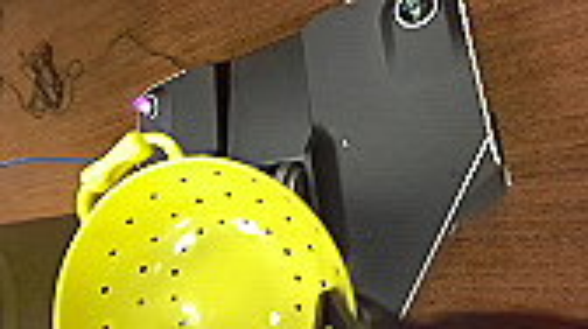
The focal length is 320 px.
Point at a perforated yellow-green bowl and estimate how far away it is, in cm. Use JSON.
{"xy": [201, 250], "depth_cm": 15.7}
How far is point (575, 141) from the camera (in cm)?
56.7
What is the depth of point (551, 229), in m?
0.579
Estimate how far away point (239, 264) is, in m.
0.157
